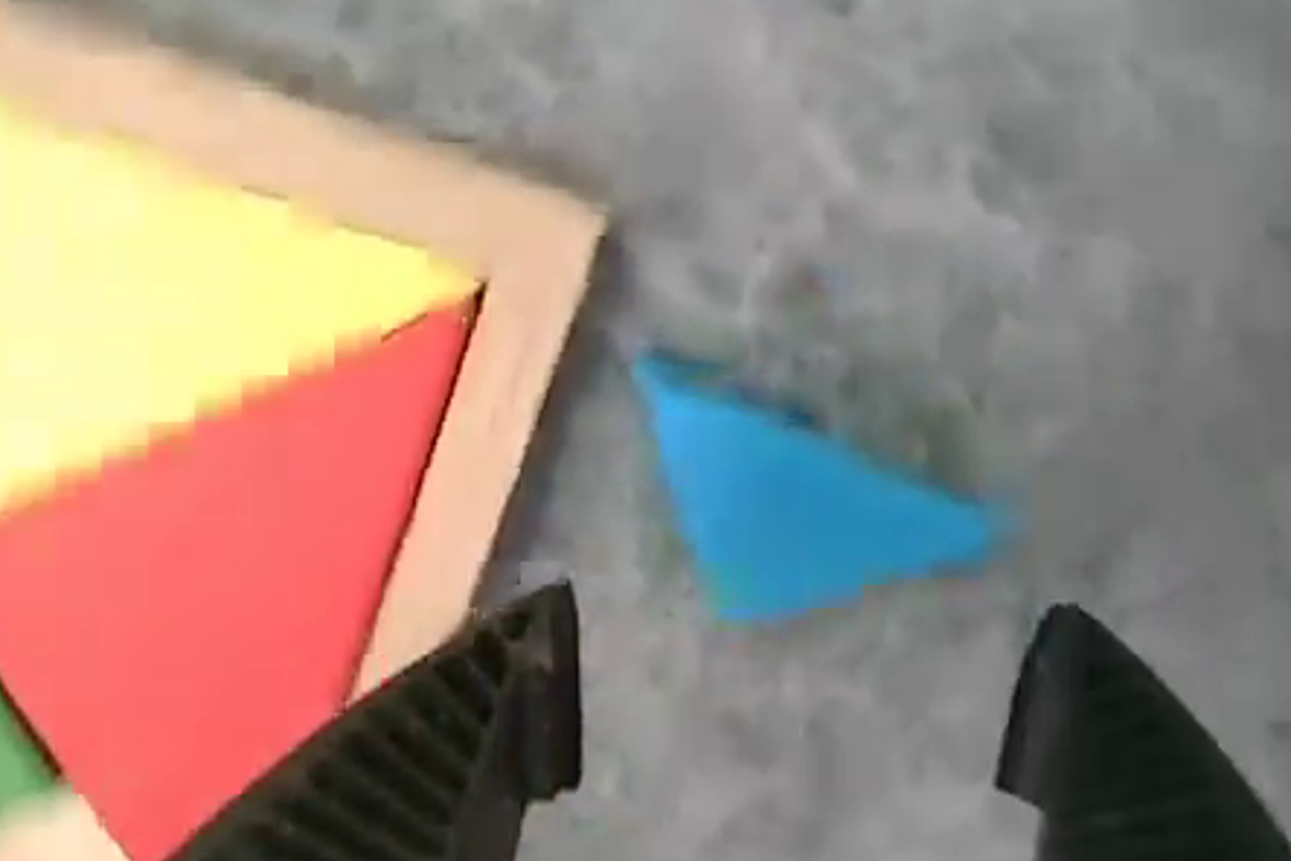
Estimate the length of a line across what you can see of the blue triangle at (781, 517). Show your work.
True size: about 2.5 cm
Endpoints: (730, 618), (825, 432)
Apparent size = sqrt((825 - 730)^2 + (618 - 432)^2) = 209 px
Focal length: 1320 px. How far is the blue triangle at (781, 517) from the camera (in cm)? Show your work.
Depth = focal length * true size / apparent size = 1320 * 2.5 / 209 = 15.8 cm
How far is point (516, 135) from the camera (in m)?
0.143
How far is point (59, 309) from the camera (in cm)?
13.7
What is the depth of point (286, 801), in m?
0.094
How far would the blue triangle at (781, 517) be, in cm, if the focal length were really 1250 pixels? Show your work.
Depth = focal length * true size / apparent size = 1250 * 2.5 / 209 = 15.0 cm
